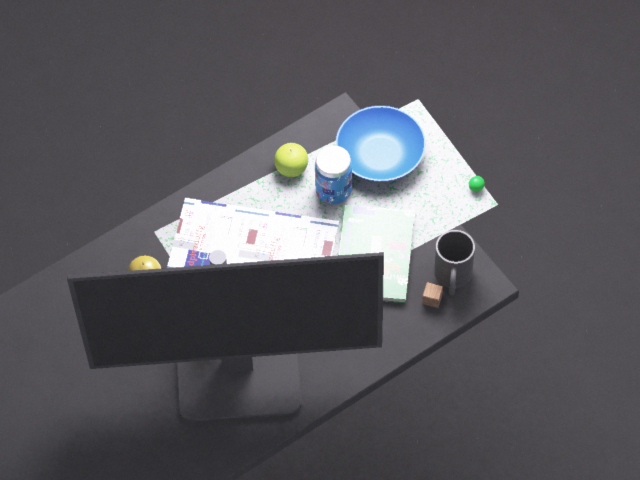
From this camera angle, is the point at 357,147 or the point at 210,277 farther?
the point at 357,147

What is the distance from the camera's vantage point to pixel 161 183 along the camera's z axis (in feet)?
15.46

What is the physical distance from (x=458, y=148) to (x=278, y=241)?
1170mm

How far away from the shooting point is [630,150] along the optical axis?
15.540ft

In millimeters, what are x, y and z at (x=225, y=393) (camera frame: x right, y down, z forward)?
(-169, 275, 3505)

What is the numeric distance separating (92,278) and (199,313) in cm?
21.8

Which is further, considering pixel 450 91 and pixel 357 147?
pixel 450 91

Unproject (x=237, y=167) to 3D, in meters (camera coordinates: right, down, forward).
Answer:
(-0.159, -0.139, 3.764)

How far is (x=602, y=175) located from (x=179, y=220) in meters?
1.38

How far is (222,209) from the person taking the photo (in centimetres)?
371.5

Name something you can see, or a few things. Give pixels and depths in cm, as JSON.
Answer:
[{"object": "jar", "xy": [333, 175], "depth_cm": 362.9}, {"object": "bowl", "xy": [382, 142], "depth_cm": 378.3}]

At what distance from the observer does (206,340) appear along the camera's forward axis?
3396mm

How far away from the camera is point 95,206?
4680 mm

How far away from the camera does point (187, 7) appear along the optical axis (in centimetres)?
498.3

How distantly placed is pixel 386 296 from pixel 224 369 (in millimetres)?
330

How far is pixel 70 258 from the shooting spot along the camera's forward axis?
3666 millimetres

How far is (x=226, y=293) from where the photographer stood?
326.0 cm
